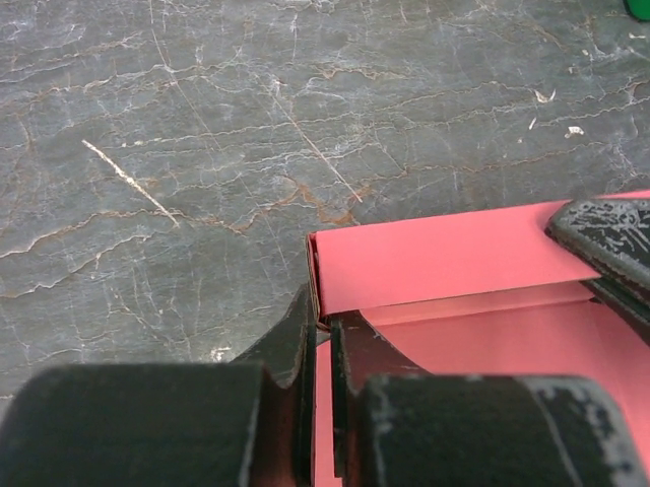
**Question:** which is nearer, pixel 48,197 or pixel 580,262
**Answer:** Pixel 580,262.

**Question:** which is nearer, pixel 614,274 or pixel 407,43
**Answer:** Pixel 614,274.

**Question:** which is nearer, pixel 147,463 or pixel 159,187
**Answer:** Pixel 147,463.

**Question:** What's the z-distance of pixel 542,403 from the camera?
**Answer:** Approx. 3.2 centimetres.

